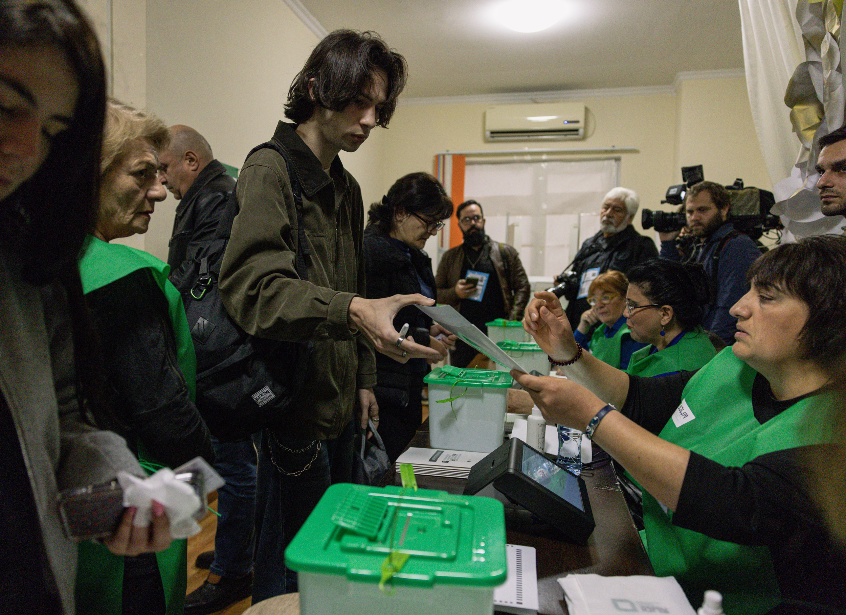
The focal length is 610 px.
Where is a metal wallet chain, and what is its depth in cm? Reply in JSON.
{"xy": [292, 451], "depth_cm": 125.8}
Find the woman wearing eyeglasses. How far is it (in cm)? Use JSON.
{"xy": [404, 277], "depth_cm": 196.1}
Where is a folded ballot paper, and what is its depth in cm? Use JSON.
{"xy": [469, 334], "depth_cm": 106.3}
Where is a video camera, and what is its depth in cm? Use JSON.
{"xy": [738, 210], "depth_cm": 241.4}
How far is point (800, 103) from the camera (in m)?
1.596
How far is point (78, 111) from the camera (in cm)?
68.7
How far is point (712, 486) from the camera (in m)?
0.932
